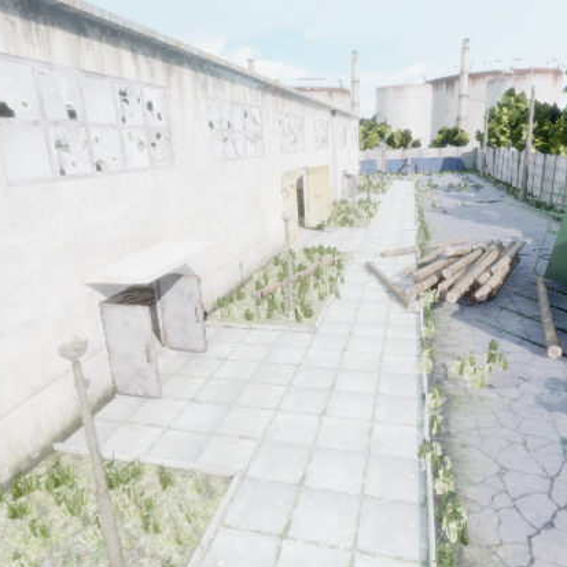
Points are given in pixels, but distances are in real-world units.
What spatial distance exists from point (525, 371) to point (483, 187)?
41941 millimetres

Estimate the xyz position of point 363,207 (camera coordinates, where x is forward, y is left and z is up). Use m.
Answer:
(35.42, -6.51, 6.15)

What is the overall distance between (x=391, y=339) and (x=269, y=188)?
10.8 metres

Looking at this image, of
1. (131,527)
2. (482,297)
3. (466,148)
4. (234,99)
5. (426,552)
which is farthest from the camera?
(466,148)

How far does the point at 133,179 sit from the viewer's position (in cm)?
1054

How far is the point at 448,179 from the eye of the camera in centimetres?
5828

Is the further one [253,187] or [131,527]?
[253,187]

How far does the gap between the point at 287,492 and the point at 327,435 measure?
1.57m

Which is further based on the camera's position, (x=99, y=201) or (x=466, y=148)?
(x=466, y=148)

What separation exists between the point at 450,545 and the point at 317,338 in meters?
7.36

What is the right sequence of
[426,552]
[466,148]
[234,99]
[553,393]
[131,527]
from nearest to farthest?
1. [426,552]
2. [131,527]
3. [553,393]
4. [234,99]
5. [466,148]

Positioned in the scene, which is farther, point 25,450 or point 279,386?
point 279,386

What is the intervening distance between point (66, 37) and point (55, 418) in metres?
7.24

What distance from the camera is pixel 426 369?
1043 cm

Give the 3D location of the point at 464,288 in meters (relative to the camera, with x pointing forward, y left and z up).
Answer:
(13.97, -5.83, -0.17)

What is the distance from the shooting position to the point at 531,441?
798 centimetres

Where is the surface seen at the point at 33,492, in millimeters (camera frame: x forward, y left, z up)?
(7535, 4172, -3487)

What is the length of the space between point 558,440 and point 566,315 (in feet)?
22.1

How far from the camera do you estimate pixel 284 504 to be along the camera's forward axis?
6.94 metres

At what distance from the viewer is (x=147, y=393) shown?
998 centimetres

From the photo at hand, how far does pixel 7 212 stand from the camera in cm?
733

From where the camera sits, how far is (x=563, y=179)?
98.8ft

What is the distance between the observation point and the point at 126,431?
897 centimetres
